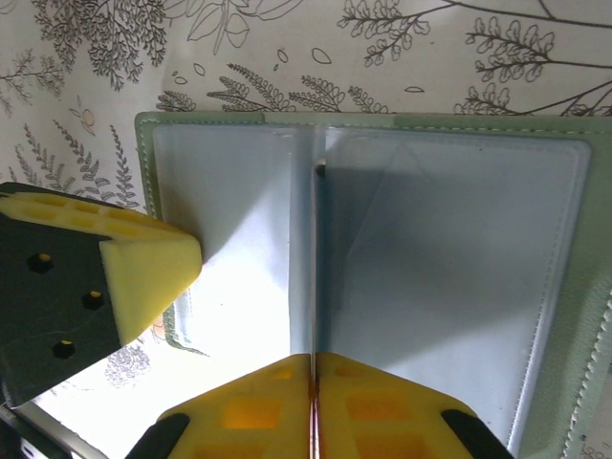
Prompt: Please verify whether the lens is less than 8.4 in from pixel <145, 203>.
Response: yes

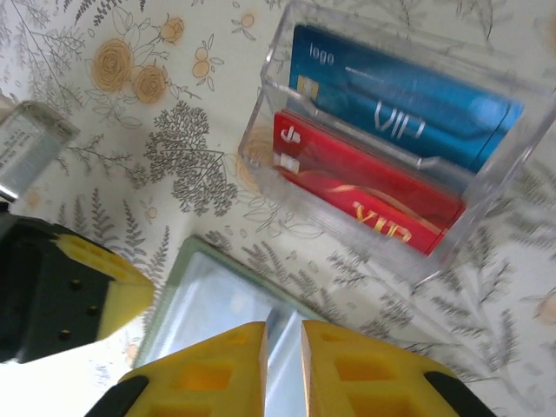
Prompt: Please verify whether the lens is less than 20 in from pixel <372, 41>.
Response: yes

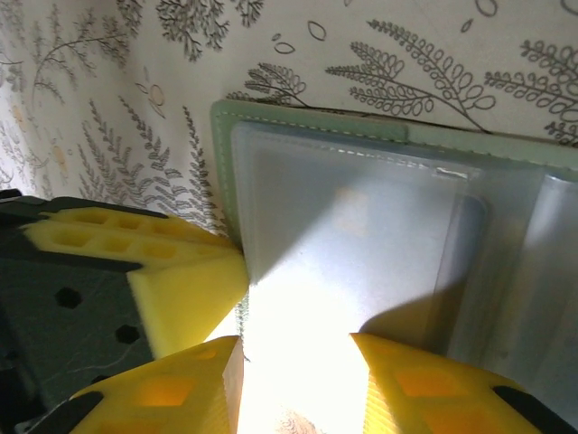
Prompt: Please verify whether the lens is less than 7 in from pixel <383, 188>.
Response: yes

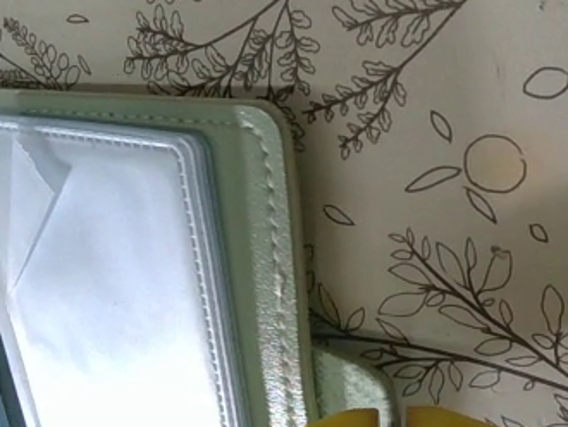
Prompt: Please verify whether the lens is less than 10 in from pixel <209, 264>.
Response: yes

